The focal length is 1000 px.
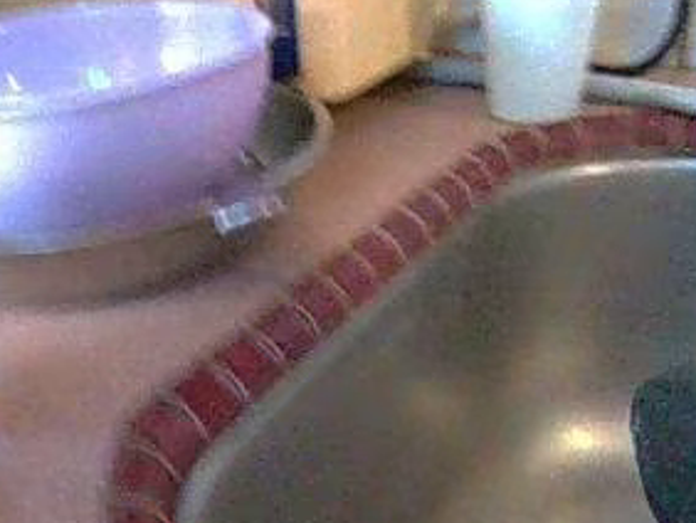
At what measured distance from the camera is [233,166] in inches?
12.70

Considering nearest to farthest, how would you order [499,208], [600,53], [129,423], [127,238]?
[129,423]
[127,238]
[499,208]
[600,53]

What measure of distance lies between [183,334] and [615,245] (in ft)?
0.656

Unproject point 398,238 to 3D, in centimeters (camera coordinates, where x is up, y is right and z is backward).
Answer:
(0.8, 1.6, -34.4)

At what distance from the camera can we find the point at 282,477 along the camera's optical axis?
282 mm

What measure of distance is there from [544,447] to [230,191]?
0.194 m

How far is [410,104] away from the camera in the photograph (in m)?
0.454

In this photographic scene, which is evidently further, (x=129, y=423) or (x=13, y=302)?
(x=13, y=302)

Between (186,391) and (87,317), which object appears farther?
(87,317)

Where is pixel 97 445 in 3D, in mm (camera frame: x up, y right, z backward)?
(-44, -60, -231)

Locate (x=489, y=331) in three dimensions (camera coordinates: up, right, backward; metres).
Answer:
(-0.027, 0.054, -0.393)

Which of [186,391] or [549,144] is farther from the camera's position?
[549,144]

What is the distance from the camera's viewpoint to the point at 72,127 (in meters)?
0.274

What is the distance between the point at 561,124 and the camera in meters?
0.419

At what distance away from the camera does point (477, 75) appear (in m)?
0.462

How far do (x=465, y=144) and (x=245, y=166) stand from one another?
0.392ft

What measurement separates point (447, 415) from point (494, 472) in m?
0.040

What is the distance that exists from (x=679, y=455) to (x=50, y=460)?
0.557 feet

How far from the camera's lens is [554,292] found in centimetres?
40.7

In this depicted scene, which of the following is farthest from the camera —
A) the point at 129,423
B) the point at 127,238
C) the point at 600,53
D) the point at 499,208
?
the point at 600,53

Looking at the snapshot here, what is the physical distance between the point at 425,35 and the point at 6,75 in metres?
0.194

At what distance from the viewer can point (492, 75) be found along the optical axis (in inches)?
16.63

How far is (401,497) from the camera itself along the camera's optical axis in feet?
1.182
